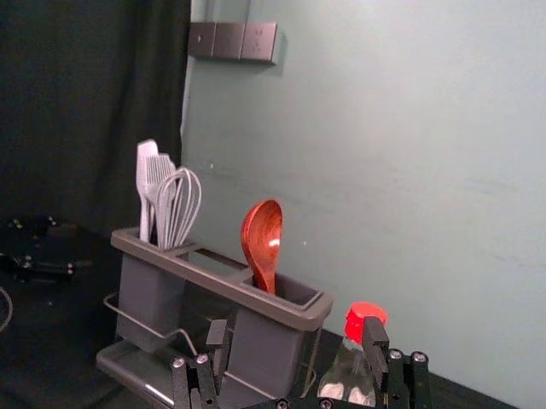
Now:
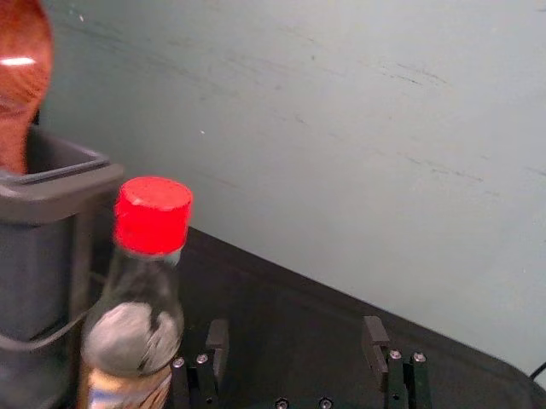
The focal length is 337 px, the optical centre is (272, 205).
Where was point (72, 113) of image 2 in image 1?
[199, 233]
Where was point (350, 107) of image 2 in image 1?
[432, 216]
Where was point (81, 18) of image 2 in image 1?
[211, 165]
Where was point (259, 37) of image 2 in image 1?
[349, 168]
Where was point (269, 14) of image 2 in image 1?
[355, 151]
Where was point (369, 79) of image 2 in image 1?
[446, 193]
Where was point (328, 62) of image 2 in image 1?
[408, 182]
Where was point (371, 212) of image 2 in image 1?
[466, 307]
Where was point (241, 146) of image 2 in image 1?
[338, 253]
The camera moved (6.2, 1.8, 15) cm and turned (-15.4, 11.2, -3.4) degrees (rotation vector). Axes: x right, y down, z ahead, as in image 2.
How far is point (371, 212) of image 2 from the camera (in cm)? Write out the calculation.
Same point in image 1: (466, 307)
Lens distortion: small
Corrected for the turn = (466, 307) rotated by (15.4, -11.2, 3.4) degrees = (377, 217)
Parallax in x = 377 − 371 = 6 px, too small to triangulate
Depth by eye ≈ 66.8 cm
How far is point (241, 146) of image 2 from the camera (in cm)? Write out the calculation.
Same point in image 1: (338, 253)
Lens distortion: small
Corrected for the turn = (338, 253) rotated by (15.4, -11.2, 3.4) degrees = (271, 163)
Parallax in x = 271 − 241 = 30 px
Pixels from centre = 271 − 272 = -1 px
Depth = (focal length × move right − pixels from centre × move ahead) ÷ parallax = (337 × 6.2 − (-1) × 15) ÷ 30 = (2089.4 − (-15)) ÷ 30 = 2104.4 ÷ 30 = 70.1 cm
